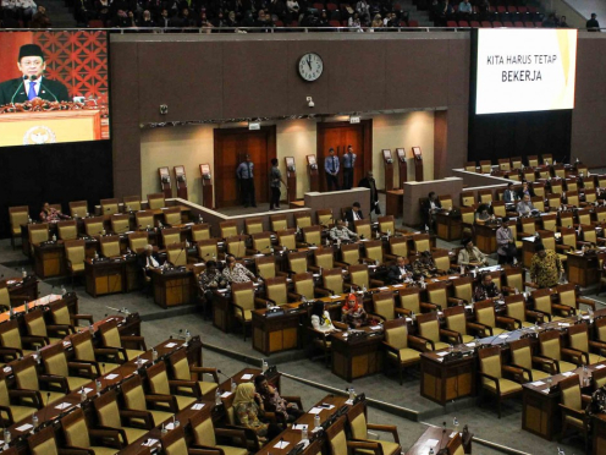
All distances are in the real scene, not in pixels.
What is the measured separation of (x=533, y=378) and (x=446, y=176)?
13.9 m

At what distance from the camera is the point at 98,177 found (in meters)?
20.9

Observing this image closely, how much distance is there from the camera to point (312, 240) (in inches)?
714

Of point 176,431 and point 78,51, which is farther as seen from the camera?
point 78,51

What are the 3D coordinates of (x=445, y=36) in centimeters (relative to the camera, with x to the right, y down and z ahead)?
(359, -482, 2515)

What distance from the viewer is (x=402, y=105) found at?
81.4 ft

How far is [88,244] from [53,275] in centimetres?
82

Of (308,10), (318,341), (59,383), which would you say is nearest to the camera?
(59,383)

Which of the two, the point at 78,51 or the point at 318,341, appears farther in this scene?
the point at 78,51

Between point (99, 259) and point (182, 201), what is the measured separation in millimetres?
4469

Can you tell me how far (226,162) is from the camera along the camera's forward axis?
77.6 ft

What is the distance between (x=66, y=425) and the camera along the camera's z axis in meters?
9.61

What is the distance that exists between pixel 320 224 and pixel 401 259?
369cm

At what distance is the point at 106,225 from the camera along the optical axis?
18951 mm

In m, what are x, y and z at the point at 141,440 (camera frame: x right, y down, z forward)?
(-1.54, 2.02, 9.50)

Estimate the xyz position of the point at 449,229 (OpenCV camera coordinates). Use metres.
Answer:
(3.00, 0.04, 20.48)

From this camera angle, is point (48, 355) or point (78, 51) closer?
point (48, 355)

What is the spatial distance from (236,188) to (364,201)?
420 cm

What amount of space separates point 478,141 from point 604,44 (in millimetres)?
5285

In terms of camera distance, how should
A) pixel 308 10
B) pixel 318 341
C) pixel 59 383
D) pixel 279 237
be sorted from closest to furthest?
pixel 59 383
pixel 318 341
pixel 279 237
pixel 308 10

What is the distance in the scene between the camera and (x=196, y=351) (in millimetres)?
12540

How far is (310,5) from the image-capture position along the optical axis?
25.5 meters

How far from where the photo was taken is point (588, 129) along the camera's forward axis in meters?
28.5
